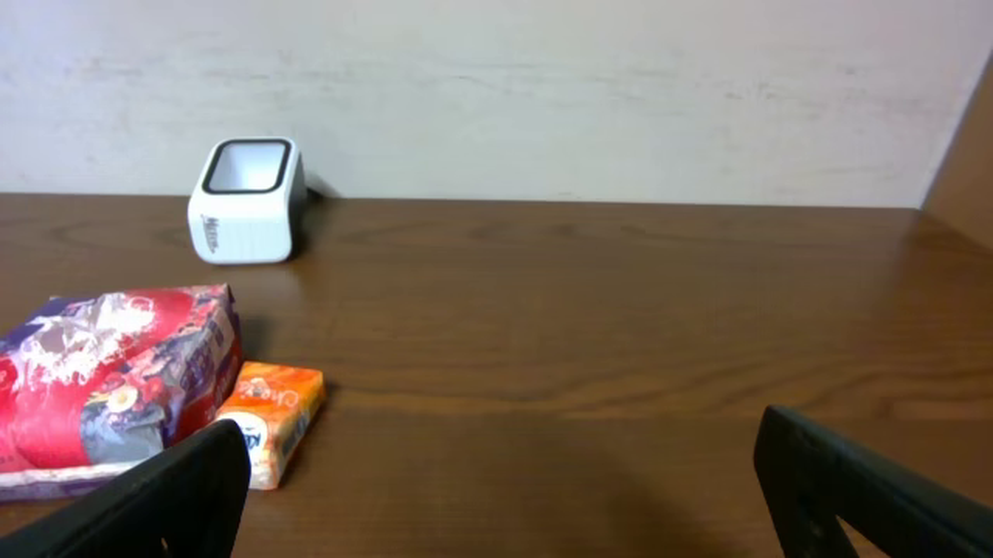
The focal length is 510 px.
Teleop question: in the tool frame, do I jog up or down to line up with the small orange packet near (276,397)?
down
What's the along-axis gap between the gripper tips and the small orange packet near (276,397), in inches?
about 6.1in
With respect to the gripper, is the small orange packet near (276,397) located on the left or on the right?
left
